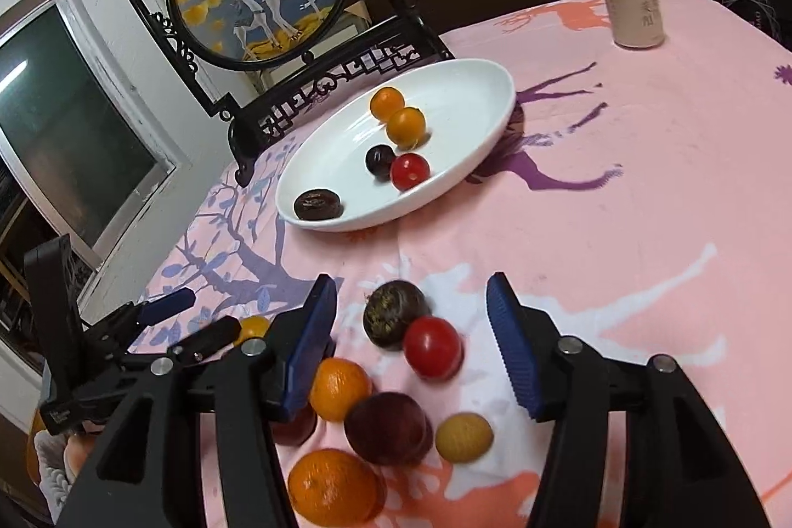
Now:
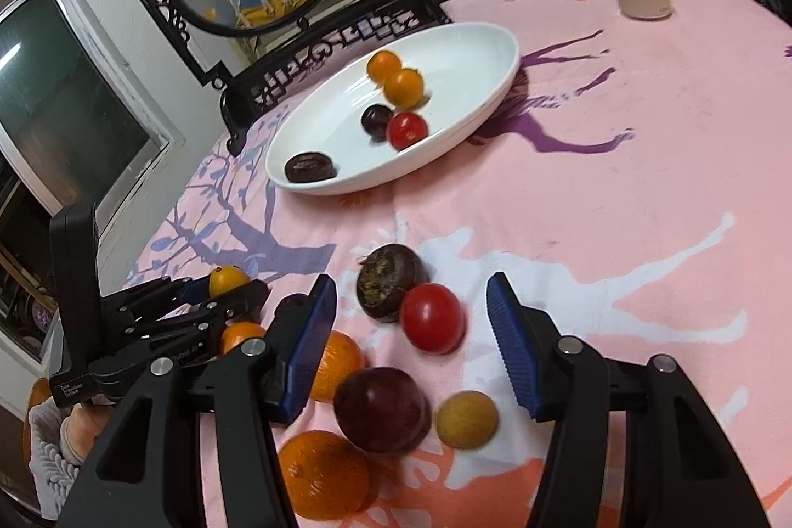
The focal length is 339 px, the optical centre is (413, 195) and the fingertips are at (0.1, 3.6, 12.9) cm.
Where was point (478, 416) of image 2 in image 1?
[474, 434]
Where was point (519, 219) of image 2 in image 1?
[513, 255]
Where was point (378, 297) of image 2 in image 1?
[384, 329]
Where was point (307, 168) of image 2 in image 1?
[316, 205]
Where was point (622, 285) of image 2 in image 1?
[608, 315]
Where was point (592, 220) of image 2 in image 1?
[580, 255]
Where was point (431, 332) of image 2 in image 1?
[432, 360]
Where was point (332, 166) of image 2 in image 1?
[339, 204]
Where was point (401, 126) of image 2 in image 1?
[404, 167]
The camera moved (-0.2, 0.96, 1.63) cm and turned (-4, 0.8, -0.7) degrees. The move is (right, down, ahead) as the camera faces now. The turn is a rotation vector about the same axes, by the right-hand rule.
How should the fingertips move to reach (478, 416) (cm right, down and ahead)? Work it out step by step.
In image 1: (474, 434)
Lens distortion: too large to triangulate
Estimated depth ≈ 10.4 cm
Right of the camera ≈ 2.4 cm
Down from the camera ≈ 8.2 cm
Offset = (right, down, depth) - fingertips = (2.4, 8.2, 10.4) - (0.1, 3.6, 12.9) = (2.3, 4.6, -2.5) cm
Between the fingers? no
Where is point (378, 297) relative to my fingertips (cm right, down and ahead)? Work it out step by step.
In image 1: (384, 329)
Lens distortion: small
Without the rotation = (384, 329) rotated by (4, -0.8, 0.7) degrees = (379, 302)
Parallax in y = 302 - 297 = 5 px, too small to triangulate
Estimated depth ≈ 16.3 cm
Right of the camera ≈ -1.8 cm
Down from the camera ≈ 5.1 cm
Offset = (right, down, depth) - fingertips = (-1.8, 5.1, 16.3) - (0.1, 3.6, 12.9) = (-1.9, 1.5, 3.4) cm
Between the fingers? no
